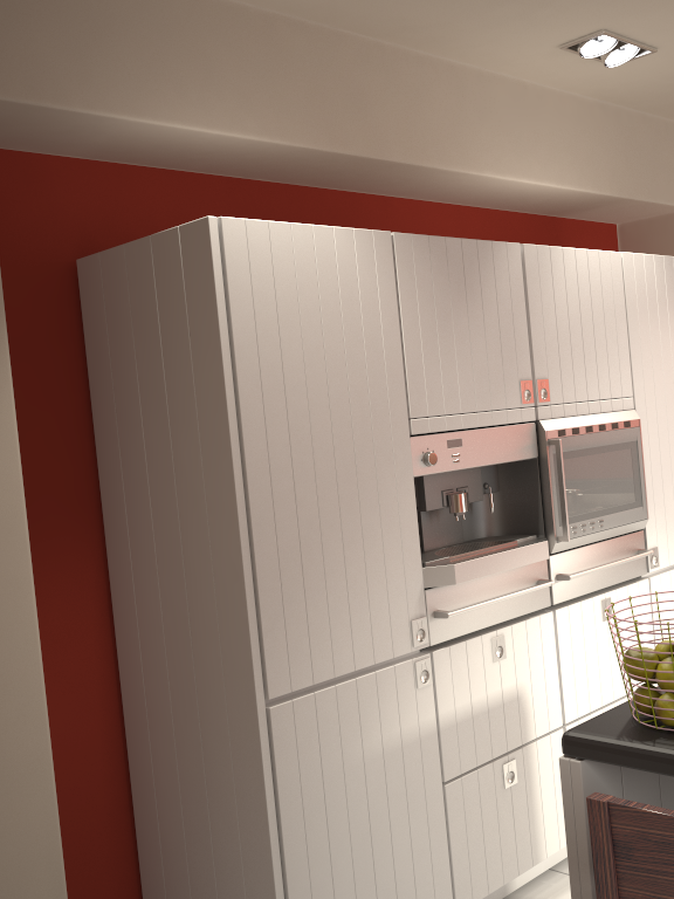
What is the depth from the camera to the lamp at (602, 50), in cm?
387.3
